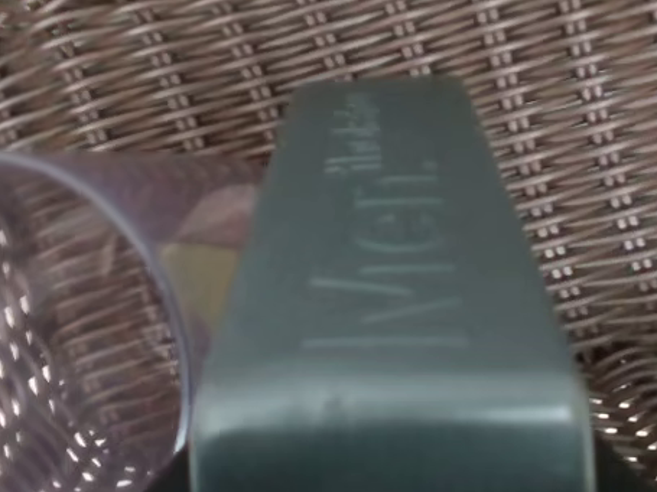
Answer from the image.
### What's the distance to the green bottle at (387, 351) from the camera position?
8.0 cm

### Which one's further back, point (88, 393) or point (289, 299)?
Point (88, 393)

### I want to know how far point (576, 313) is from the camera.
23.4 cm

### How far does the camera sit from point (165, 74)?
23.7 cm

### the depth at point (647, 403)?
20.9 cm

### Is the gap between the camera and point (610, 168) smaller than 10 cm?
No

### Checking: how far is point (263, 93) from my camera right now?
23.5 cm

